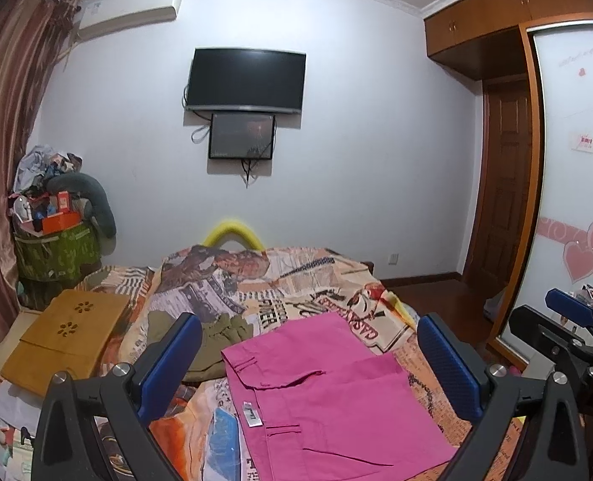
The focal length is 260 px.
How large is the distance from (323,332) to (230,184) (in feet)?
4.219

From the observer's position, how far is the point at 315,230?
5.994 ft

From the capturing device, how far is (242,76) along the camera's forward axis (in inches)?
53.08

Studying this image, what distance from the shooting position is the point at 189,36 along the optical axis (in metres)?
1.233

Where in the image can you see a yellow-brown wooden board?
(65, 336)

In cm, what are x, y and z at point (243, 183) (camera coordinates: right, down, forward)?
(-34.3, -37.1, 162.5)

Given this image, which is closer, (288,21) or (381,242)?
(288,21)

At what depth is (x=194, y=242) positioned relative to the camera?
1.653 metres

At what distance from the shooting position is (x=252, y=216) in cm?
169.9

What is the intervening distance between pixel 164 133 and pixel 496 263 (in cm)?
276.2

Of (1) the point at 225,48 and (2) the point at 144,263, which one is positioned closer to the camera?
(1) the point at 225,48

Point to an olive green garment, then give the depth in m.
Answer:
(212, 341), 0.561 m

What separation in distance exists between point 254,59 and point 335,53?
1.939ft

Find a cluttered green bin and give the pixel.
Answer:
(56, 248)

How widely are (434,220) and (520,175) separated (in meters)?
0.918

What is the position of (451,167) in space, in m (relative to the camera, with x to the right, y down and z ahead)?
(1.368, -0.657, 1.940)

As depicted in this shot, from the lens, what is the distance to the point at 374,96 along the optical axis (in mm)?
1625

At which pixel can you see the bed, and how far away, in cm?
[266, 282], 87.9 cm

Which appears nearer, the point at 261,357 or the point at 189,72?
the point at 261,357

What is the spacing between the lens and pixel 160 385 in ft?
0.242

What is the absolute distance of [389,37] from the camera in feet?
4.884
